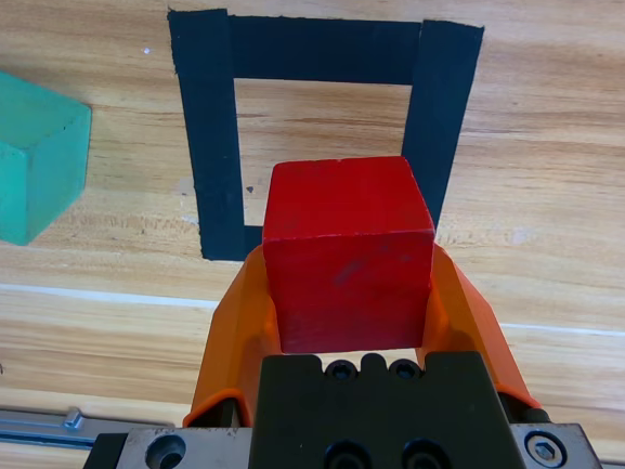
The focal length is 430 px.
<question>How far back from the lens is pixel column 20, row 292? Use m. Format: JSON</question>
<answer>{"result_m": 0.221}</answer>
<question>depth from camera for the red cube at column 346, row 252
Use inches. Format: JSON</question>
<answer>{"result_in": 3.9}</answer>
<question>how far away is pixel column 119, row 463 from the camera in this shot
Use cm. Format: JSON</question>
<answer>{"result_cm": 7.3}</answer>
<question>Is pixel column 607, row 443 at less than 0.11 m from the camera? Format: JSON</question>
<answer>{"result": false}</answer>
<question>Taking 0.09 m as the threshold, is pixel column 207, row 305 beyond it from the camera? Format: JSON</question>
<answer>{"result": true}</answer>
